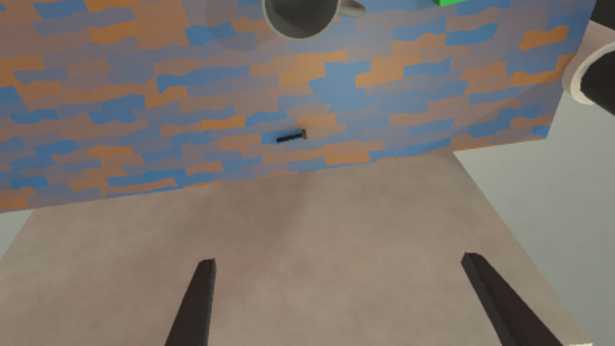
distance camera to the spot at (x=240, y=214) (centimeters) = 85.3
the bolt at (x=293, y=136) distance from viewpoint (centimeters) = 53.7
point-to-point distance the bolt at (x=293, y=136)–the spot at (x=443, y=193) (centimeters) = 46.2
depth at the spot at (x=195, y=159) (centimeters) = 55.1
